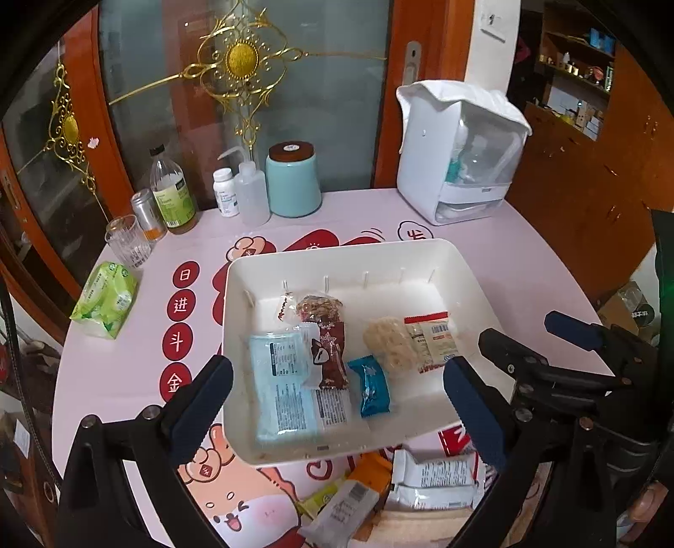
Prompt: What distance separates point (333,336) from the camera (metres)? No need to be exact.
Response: approx. 0.29 m

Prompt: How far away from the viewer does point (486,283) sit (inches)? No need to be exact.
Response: approx. 16 in

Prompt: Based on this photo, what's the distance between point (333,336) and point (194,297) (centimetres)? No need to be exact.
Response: approx. 24 cm

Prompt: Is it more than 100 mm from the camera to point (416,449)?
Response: yes

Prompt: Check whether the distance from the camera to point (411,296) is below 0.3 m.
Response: no

